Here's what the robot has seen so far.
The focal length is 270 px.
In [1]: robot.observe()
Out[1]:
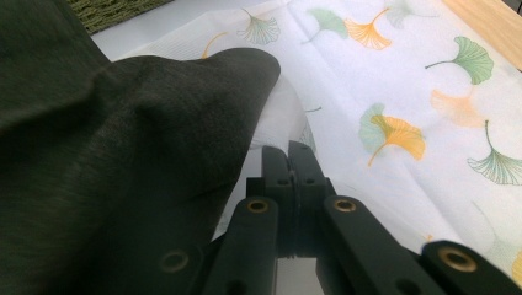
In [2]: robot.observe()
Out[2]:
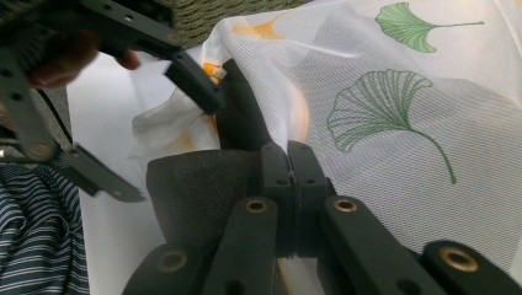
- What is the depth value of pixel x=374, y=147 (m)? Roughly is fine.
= 0.18
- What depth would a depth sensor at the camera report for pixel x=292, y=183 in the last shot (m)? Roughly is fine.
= 0.09
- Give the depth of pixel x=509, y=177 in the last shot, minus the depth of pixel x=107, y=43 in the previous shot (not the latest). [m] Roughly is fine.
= -0.12
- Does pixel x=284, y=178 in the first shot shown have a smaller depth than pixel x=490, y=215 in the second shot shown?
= yes
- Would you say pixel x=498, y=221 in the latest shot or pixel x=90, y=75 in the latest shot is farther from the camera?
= pixel x=90, y=75 in the latest shot
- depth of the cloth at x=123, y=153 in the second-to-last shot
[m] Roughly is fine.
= 0.10
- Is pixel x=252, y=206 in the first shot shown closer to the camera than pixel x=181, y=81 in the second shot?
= yes
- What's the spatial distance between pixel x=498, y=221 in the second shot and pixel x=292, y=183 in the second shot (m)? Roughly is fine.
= 0.17
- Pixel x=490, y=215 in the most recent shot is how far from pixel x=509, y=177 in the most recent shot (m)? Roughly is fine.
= 0.03
